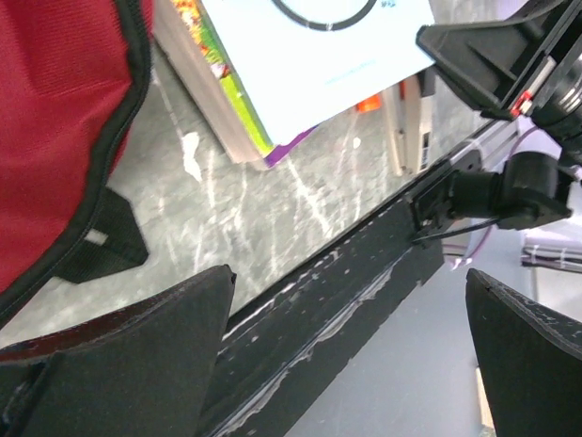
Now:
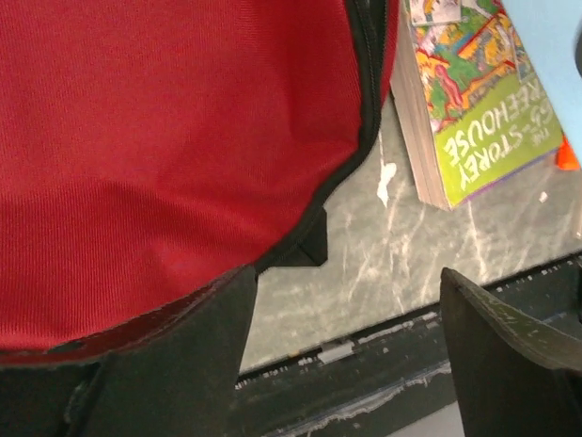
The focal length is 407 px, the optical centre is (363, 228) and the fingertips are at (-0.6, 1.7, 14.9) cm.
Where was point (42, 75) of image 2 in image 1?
out of view
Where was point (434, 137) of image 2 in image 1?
[221, 81]
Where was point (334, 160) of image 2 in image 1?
[105, 102]
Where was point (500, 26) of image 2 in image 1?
out of view
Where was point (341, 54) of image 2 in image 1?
out of view
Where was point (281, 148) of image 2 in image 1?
[23, 107]
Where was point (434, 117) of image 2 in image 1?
[214, 61]
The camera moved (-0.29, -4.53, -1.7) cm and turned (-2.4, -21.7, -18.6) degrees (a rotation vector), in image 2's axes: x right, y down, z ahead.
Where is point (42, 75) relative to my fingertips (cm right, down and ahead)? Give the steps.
Same point in image 1: out of view, so can't triangulate
Estimated depth ≈ 18.4 cm
Right of the camera ≈ -14.7 cm
Down from the camera ≈ -7.0 cm
From the fingertips = (right, down, depth) - fingertips = (-14.7, -7.0, 18.4) - (-0.6, 1.7, 14.9) = (-14.1, -8.7, 3.5) cm
If I closed now, would that point be between the fingertips? no
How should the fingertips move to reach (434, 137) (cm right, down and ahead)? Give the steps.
Same point in image 1: (221, 81)
Lens distortion: small
With the camera's turn undone = (221, 81) rotated by (2.4, 21.7, 18.6) degrees = (432, 55)
Disparity in y = 55 - 137 = -82 px
Pixels from centre = 55 - 228 = -173 px
Depth = (focal length * move down - pixels from centre * move ahead) / disparity = (407 * (-4.53) - (-173) * (-1.7)) / (-82) = (-1843.71 - 294.1) / (-82) = -2137.81 / (-82) = 26.1 cm
Right of the camera = (x - centre x) * depth / focal length = (434 - 363) * 26.1 / 407 = 4.6 cm
Down from the camera = (y - centre y) * depth / focal length = (137 - 228) * 26.1 / 407 = -5.8 cm
From the fingertips = (right, down, depth) - fingertips = (4.6, -5.8, 26.1) - (-0.6, 1.7, 14.9) = (5.2, -7.5, 11.2) cm
If I closed now, would that point be between the fingertips? no
